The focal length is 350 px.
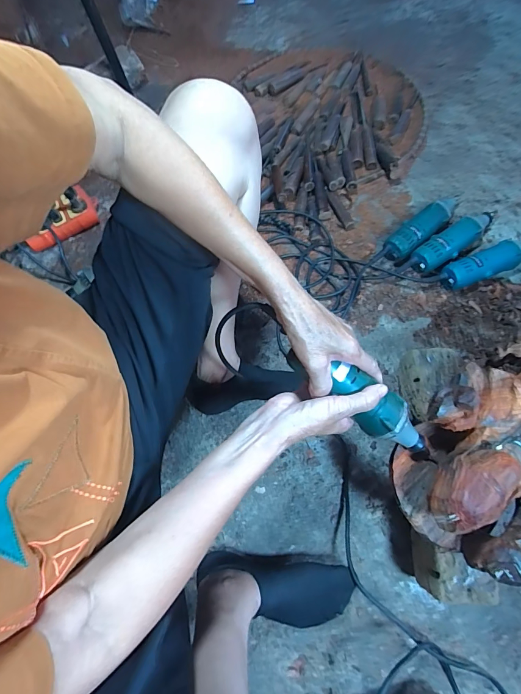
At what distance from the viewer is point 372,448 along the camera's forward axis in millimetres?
596

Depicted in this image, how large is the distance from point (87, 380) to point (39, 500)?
9.4 centimetres

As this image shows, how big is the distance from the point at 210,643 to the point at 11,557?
10.05 inches

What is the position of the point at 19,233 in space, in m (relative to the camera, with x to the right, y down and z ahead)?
(-0.187, -0.088, 0.272)

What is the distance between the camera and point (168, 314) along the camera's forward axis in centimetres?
41.8

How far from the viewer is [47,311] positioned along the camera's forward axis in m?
0.267

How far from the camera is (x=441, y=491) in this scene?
365mm

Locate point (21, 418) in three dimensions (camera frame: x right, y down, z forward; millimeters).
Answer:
(-153, 46, 225)

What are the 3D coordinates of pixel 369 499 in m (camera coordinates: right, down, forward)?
(0.176, 0.246, 0.568)

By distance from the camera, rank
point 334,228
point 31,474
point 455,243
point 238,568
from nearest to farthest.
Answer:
point 31,474
point 238,568
point 455,243
point 334,228

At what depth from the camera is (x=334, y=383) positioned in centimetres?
38.6

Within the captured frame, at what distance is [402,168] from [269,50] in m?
0.583

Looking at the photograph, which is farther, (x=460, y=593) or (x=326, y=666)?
(x=326, y=666)

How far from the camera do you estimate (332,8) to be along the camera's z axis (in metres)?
1.108

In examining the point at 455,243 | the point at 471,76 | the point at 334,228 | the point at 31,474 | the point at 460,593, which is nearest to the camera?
the point at 31,474

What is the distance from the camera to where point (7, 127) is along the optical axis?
0.641 feet

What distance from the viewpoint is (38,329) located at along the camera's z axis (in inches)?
10.09

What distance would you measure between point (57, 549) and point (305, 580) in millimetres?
353

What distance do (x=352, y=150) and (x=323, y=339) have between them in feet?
2.222

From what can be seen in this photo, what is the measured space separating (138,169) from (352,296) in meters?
0.491

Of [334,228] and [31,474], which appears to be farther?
[334,228]

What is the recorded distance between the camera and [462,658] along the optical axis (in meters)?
0.484
